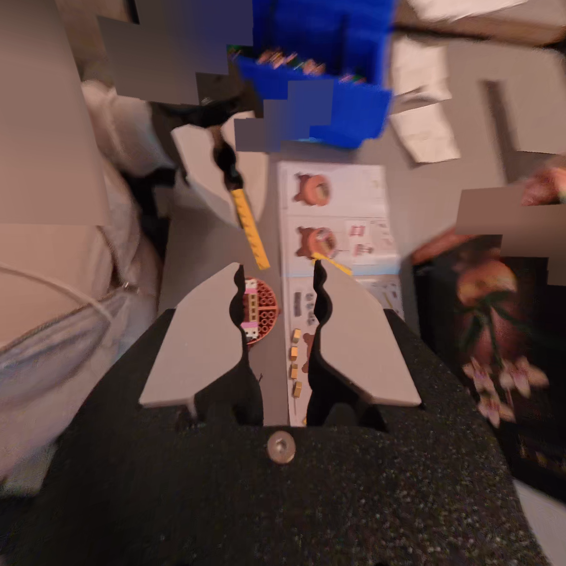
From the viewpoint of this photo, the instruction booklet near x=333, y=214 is 15 inches away.
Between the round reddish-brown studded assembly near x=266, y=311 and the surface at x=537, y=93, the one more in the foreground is the round reddish-brown studded assembly near x=266, y=311.
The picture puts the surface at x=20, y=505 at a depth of 10 inches.
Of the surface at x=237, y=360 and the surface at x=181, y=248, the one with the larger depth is the surface at x=181, y=248.
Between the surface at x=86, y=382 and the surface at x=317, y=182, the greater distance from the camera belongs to the surface at x=317, y=182.
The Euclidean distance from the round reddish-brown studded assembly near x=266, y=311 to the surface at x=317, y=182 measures 9 inches.
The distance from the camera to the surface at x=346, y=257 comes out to 14 inches.
